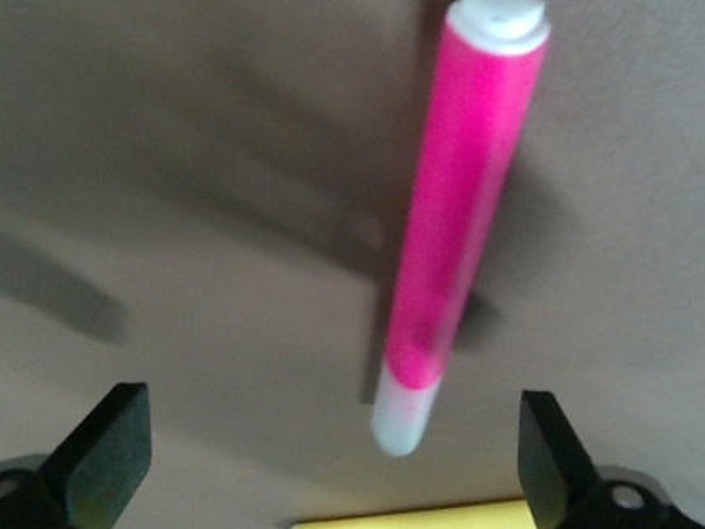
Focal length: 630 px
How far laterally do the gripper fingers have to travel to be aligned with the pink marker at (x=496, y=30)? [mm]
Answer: 28 right
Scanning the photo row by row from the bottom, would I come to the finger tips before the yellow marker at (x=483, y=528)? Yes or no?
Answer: No.
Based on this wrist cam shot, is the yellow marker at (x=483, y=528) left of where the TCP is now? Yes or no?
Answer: No.
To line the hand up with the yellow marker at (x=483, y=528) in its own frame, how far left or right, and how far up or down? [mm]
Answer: 50 right; 63 down
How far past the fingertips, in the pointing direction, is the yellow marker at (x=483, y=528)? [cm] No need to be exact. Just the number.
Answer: 5
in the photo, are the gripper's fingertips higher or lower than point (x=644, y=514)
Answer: Higher.
